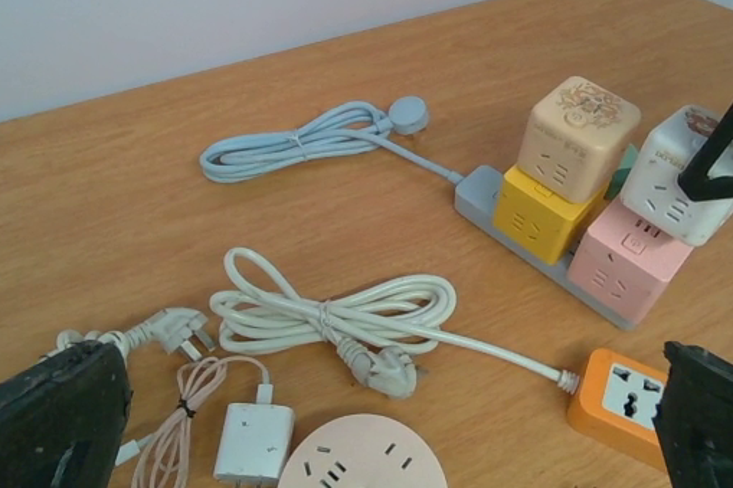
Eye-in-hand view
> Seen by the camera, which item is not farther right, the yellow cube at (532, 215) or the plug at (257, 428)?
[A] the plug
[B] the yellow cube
[A]
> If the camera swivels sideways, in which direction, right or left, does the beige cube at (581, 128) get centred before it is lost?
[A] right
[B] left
[A]
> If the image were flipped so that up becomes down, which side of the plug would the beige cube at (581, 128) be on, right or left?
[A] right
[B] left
[A]
